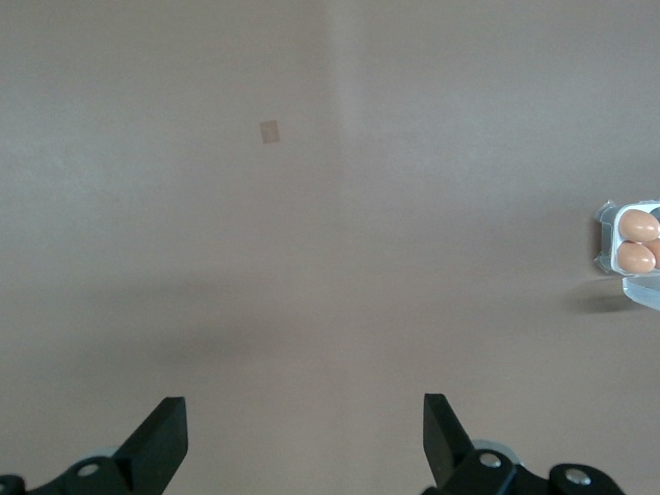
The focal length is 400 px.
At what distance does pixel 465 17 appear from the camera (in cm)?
54.6

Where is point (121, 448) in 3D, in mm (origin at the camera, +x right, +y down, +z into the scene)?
(-60, 58, 114)

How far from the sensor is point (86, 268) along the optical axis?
57.2cm

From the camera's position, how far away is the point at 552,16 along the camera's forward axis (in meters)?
0.55

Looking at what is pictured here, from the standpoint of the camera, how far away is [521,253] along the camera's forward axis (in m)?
0.59

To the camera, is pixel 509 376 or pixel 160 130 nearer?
pixel 160 130

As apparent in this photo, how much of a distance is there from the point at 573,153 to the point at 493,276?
8.23 inches

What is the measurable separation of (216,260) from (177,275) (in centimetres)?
6.1

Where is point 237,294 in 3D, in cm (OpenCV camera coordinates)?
(-13.4, 6.9, 58.3)

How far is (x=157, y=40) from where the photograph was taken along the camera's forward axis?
0.54 meters

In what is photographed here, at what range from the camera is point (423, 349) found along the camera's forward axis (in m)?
0.60

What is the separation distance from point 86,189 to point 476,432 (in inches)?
26.71

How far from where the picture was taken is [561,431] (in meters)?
0.62

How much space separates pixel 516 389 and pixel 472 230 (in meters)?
0.26

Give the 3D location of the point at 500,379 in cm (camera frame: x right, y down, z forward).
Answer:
(26.2, 20.2, 61.2)

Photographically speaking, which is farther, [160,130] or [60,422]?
[60,422]

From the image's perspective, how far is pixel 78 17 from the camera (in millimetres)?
530

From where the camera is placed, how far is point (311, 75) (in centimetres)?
54.9

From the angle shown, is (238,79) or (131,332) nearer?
(238,79)

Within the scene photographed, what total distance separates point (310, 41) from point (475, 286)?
41.7cm

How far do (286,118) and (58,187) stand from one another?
0.33 metres
